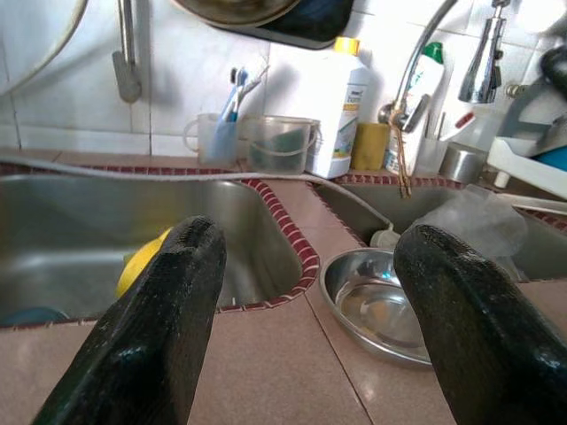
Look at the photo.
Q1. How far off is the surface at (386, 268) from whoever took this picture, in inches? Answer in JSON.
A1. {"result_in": 13.7}

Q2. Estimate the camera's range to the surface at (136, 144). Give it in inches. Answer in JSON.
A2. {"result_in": 23.9}

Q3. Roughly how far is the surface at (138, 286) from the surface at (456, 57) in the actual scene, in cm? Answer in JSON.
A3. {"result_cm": 81.0}

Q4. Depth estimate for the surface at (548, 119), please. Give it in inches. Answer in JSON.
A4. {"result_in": 30.0}

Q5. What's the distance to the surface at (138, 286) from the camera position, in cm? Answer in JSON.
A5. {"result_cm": 6.8}

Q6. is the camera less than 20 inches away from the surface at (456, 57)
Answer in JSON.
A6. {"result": false}

